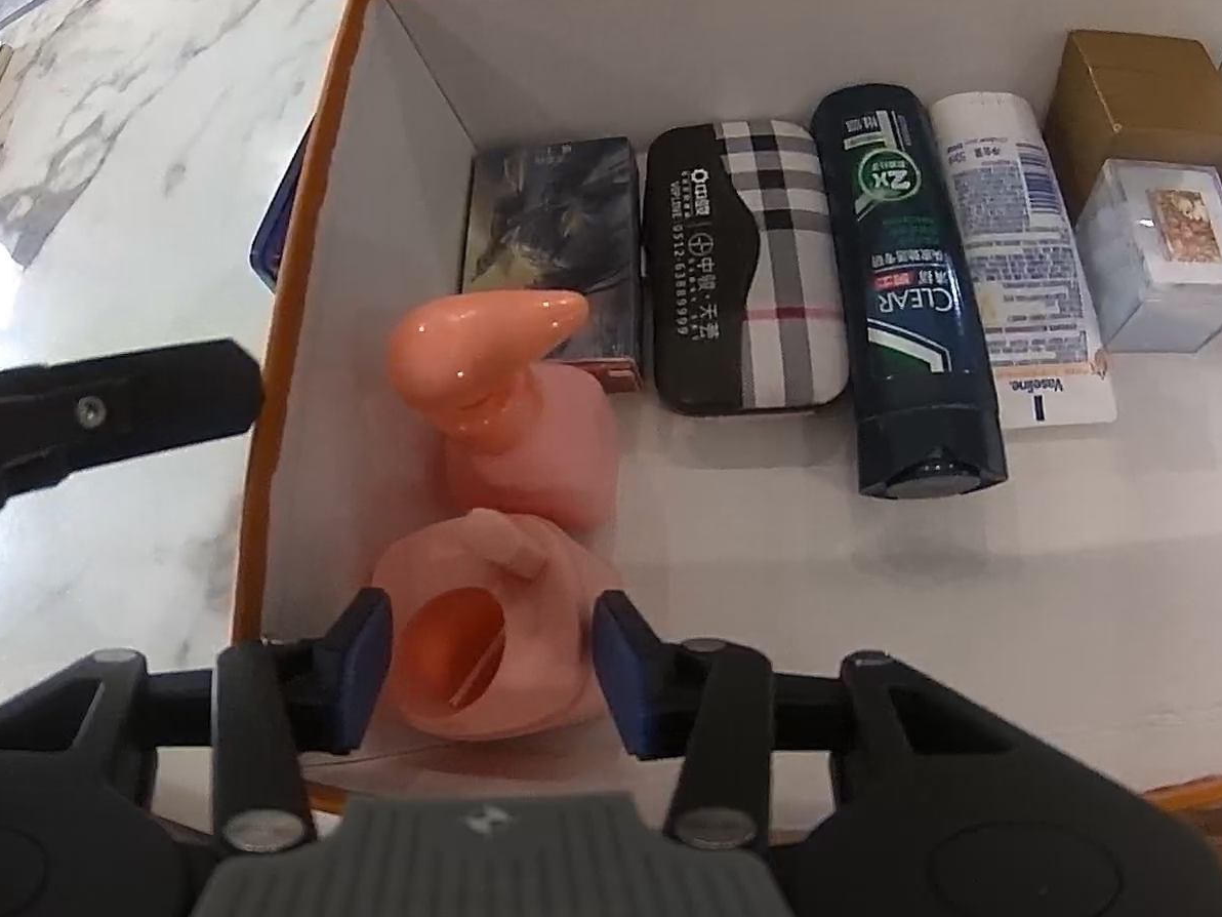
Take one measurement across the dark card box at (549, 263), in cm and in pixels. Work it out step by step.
Physical size ≈ 5.5 cm
Edge pixels: (462, 264), (639, 263)
Apparent size = sqrt((639 - 462)^2 + (264 - 263)^2) = 177 px
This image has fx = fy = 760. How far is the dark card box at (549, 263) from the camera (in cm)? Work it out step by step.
Depth = focal length * physical size / apparent size = 760 * 5.5 / 177 = 23.6 cm
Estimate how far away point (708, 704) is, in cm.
8.1
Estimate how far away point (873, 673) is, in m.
0.085
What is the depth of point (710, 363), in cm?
20.1
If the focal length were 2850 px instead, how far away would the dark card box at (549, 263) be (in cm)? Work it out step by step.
Depth = focal length * physical size / apparent size = 2850 * 5.5 / 177 = 88.6 cm
